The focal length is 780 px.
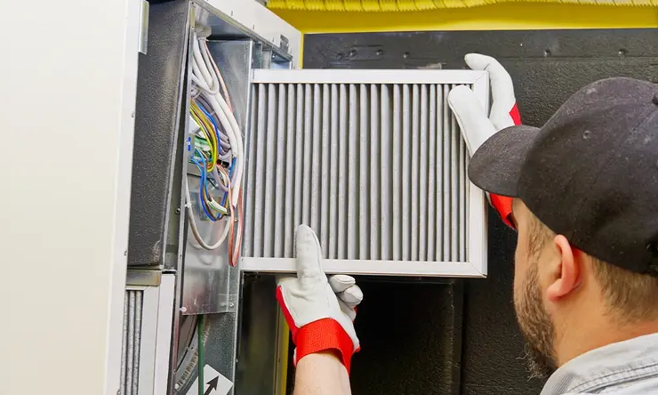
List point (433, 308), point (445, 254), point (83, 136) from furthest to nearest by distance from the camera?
point (433, 308) → point (445, 254) → point (83, 136)

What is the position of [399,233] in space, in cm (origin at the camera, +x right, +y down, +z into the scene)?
(13, 6, 137)

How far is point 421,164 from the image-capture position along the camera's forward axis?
4.54 ft

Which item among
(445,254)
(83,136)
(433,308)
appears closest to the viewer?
(83,136)

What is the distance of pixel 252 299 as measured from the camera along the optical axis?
1.55m

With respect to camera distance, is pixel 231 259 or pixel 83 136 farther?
pixel 231 259

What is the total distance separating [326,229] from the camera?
1389 millimetres

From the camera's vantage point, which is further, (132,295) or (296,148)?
(296,148)

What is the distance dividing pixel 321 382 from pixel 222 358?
229 mm

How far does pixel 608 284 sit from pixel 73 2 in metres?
0.74

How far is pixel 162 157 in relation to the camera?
111cm

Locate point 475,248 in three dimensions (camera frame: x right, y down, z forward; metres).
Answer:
(0.25, 0.09, 1.34)

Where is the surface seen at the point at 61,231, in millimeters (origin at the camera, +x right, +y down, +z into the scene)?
(-319, 41, 947)

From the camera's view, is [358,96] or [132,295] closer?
[132,295]

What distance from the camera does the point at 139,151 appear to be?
112 centimetres

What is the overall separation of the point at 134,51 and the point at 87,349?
37 centimetres

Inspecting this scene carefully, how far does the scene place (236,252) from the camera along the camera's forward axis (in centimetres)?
136

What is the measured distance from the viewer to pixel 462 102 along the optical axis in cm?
135

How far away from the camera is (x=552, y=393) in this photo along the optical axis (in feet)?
3.25

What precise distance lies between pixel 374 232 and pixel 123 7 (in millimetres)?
602

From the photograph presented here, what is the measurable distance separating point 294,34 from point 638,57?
0.71 meters

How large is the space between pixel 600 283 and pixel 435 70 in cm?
58

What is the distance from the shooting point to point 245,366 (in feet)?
4.99
